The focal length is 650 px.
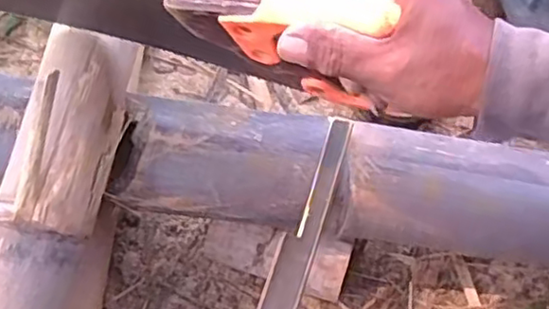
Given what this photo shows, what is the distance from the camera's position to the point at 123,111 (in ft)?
1.653

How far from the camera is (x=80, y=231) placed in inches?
18.30

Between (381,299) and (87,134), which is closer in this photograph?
(87,134)

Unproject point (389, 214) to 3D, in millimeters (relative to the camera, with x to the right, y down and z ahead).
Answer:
(92, 48, 521)

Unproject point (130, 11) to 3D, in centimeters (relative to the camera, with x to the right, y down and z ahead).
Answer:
(-9.5, -9.3, 43.3)

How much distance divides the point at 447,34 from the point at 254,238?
11.98 inches

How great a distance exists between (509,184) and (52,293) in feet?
1.193

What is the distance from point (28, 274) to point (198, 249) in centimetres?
20.0

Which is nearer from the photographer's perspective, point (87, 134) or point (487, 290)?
point (87, 134)

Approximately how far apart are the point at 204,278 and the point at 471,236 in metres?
0.245

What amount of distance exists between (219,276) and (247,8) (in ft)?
1.017

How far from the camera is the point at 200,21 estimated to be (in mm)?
396

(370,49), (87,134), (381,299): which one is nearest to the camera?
(370,49)

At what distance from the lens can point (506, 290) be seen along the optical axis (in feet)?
2.016

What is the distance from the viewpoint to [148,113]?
0.523 meters

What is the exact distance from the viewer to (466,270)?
615mm

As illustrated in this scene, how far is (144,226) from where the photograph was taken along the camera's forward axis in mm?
631

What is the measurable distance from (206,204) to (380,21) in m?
0.237

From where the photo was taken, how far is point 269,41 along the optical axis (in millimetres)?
387

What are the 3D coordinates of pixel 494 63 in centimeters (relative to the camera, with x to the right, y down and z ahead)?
(11.4, -4.7, 33.8)

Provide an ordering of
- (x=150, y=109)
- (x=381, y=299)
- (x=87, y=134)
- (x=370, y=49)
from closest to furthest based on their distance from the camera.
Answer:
(x=370, y=49), (x=87, y=134), (x=150, y=109), (x=381, y=299)

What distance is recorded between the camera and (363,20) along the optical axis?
0.350 m

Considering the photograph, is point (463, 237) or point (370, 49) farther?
point (463, 237)
